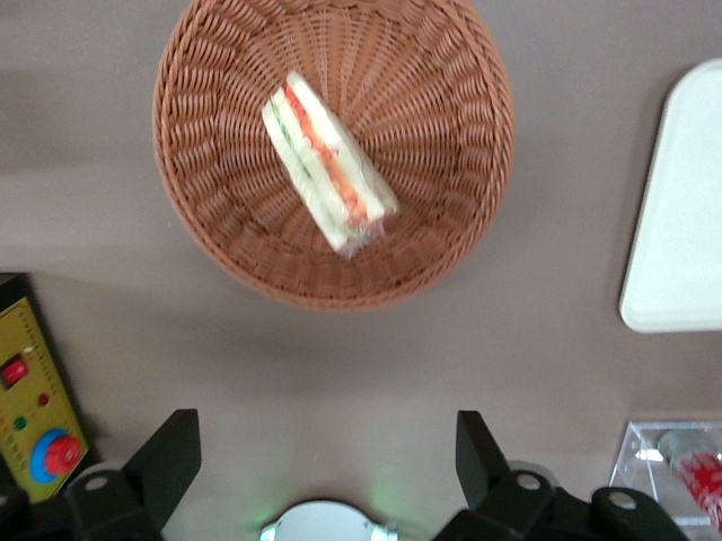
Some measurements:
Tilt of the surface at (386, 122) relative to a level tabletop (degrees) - 4°
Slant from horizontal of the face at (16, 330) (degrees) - 88°
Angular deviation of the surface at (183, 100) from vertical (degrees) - 28°
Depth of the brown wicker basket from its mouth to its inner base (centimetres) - 4 cm
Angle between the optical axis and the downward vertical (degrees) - 26°
